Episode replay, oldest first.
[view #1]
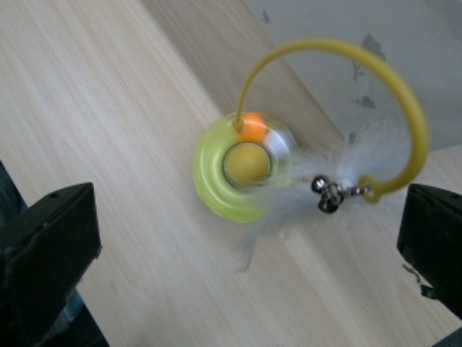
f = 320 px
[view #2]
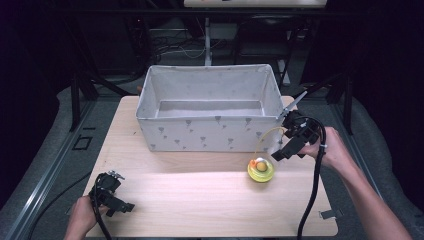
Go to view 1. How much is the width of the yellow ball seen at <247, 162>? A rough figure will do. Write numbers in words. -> Three centimetres
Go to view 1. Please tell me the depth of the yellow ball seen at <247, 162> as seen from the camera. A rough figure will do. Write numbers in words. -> Twenty-three centimetres
